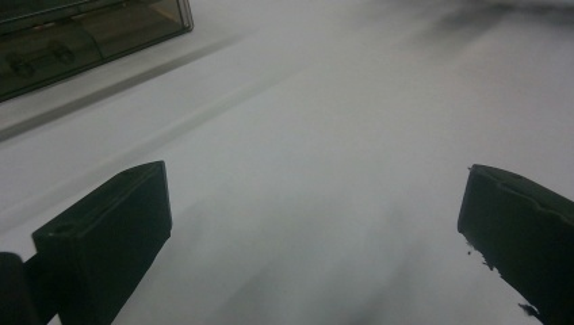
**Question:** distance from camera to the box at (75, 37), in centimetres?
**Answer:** It's 20.4 centimetres away.

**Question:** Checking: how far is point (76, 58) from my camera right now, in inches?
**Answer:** 8.3 inches, roughly.

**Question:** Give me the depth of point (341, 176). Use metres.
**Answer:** Depth: 0.166 metres.

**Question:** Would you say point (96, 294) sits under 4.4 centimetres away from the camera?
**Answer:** no

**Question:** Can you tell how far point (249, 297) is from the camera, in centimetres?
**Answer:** The camera is 12.4 centimetres from point (249, 297).

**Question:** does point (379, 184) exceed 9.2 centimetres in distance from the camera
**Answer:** yes

